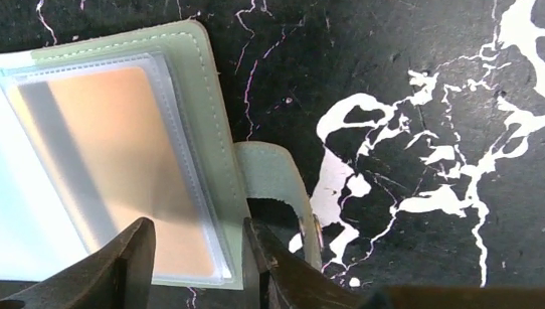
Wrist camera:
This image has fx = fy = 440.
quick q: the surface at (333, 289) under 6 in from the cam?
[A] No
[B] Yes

B

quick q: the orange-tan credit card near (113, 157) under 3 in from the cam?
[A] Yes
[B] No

B

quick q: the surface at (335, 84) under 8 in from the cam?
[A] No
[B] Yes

B

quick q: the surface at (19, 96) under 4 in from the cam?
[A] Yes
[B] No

B

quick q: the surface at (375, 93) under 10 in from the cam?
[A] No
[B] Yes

B

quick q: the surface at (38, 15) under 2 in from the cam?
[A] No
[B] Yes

A

